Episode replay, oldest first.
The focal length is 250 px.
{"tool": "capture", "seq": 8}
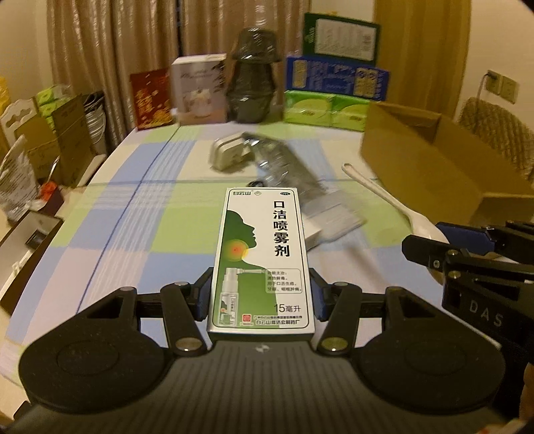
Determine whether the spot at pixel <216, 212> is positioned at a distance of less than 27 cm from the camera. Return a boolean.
False
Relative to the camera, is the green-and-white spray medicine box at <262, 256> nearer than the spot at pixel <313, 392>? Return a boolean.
False
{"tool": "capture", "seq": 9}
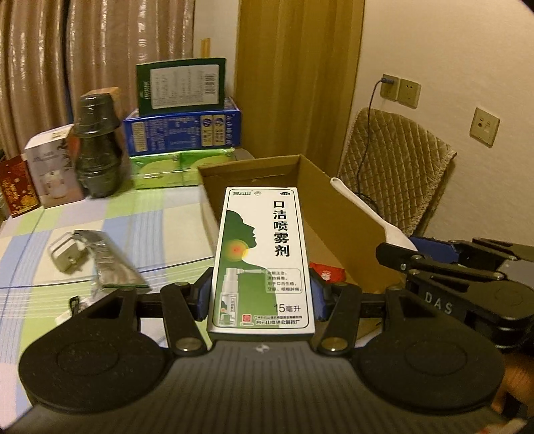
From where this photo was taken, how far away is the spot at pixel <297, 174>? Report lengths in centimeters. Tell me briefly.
50.6 cm.
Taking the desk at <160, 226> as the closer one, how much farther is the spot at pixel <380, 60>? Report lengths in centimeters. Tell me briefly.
Just about 23.3 cm.
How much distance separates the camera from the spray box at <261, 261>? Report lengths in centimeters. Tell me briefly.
Around 13.7 cm.
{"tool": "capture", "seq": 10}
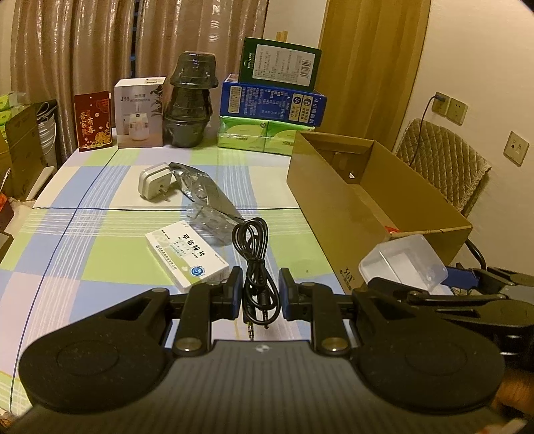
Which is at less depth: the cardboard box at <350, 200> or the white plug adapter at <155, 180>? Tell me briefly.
Should be the cardboard box.
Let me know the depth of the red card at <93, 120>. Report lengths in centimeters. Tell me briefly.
Estimated at 50.6 cm.
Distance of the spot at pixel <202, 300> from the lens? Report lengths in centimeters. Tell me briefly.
8.6 cm or so.
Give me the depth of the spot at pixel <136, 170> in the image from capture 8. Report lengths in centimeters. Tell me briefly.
Close to 44.6 cm.
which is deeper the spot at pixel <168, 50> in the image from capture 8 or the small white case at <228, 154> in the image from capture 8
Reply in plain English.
Probably the spot at pixel <168, 50> in the image from capture 8.
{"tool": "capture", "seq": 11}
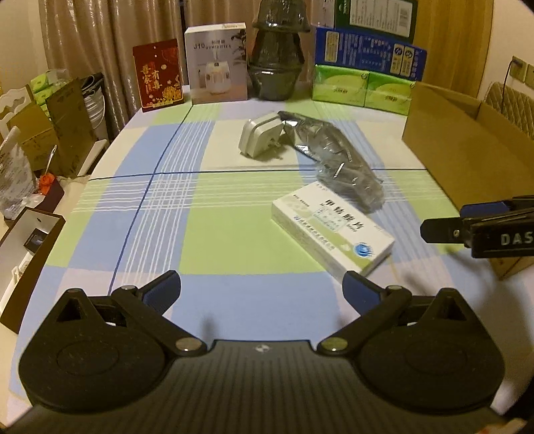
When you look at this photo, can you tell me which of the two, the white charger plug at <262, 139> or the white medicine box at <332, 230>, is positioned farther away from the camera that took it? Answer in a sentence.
The white charger plug sits farther back.
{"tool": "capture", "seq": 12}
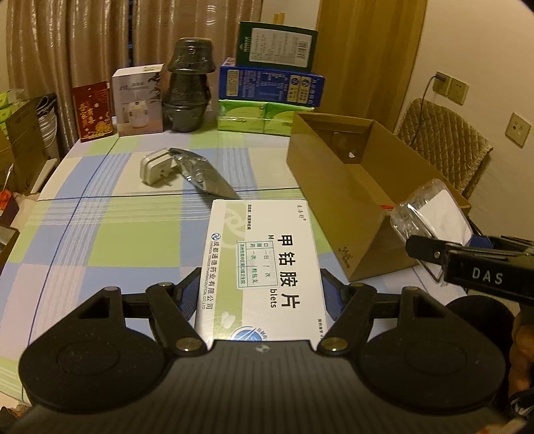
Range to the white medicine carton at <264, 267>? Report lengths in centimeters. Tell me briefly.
About 13.8 cm.
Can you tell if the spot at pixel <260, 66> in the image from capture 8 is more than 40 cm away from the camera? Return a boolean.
True
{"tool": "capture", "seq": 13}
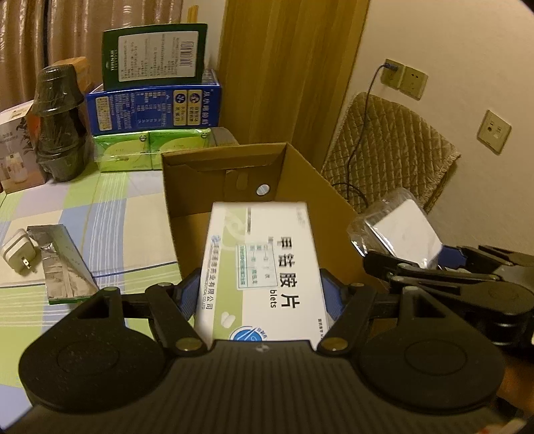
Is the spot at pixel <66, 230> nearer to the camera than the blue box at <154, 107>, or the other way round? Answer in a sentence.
The spot at pixel <66, 230> is nearer.
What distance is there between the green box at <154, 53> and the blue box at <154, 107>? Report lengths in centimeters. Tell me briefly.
Roughly 10.6 cm in a straight line.
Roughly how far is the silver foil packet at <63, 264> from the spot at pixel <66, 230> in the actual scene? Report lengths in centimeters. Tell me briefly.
roughly 11.3 cm
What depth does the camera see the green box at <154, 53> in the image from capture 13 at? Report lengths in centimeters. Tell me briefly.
Close to 35.0 cm.
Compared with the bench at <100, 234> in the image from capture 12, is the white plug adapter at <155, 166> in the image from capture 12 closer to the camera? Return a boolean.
False
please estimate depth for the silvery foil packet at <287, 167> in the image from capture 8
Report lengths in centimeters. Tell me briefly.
36.1 cm.
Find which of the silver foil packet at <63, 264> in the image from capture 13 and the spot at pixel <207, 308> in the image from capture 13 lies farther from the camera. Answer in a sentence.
The farther one is the silver foil packet at <63, 264> in the image from capture 13.
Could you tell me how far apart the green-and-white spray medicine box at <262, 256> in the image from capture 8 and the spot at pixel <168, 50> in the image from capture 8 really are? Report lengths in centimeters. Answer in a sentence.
My estimate is 158.0 cm.
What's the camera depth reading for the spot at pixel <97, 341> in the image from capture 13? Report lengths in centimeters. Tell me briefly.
Roughly 5.1 cm from the viewpoint.
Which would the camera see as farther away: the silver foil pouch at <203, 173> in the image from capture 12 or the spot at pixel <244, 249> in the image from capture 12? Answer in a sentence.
The more distant is the silver foil pouch at <203, 173> in the image from capture 12.
